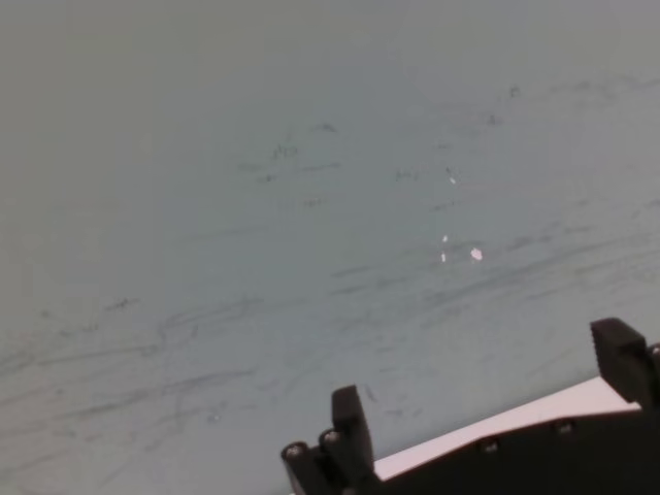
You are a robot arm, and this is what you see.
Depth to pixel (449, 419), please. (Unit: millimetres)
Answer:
It's roughly 470 mm from the lens.
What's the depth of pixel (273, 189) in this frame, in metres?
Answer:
I'd say 0.419 m.
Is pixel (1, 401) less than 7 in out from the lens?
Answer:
no
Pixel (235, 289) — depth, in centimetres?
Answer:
It's 41.9 cm away.
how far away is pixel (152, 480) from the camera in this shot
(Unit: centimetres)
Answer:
Its depth is about 41.7 cm.
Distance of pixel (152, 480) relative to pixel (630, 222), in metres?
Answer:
0.404 m or so.
